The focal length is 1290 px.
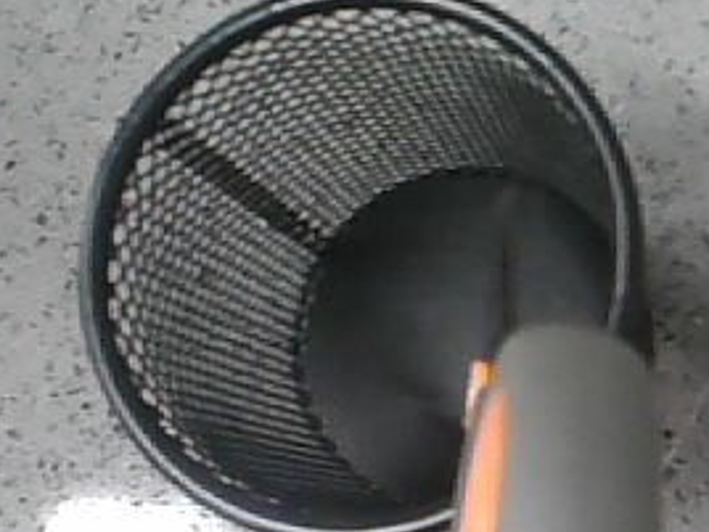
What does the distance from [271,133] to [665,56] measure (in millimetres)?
103

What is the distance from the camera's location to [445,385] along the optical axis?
11.12 inches

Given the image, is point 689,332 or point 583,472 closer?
point 583,472

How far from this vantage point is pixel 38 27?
1.108ft

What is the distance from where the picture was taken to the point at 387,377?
0.286 m

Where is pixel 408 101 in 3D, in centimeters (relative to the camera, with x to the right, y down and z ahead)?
(1.0, -3.1, 24.9)

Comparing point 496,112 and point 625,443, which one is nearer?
point 625,443

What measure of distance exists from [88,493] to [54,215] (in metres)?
0.068

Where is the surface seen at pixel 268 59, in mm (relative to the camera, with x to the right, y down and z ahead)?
(-14, -35, 225)

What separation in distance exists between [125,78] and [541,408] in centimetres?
26.4

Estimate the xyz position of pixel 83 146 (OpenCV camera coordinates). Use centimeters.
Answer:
(-6.5, -2.9, 32.7)

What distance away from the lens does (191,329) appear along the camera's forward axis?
24.0cm

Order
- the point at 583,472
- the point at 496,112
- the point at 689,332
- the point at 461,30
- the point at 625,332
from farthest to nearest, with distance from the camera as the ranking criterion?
the point at 689,332 > the point at 496,112 > the point at 461,30 > the point at 625,332 > the point at 583,472

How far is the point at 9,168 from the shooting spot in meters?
0.332

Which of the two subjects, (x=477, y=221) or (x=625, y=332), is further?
(x=477, y=221)

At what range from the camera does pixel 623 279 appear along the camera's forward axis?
0.190 metres

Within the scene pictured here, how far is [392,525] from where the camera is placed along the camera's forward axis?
0.195 meters

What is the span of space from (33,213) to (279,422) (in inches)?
3.84

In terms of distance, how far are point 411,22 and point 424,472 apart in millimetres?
105

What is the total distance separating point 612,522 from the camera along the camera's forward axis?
74mm

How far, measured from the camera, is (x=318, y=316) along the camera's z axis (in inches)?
11.58

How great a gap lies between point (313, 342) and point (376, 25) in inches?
3.69

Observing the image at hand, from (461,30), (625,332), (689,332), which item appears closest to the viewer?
(625,332)
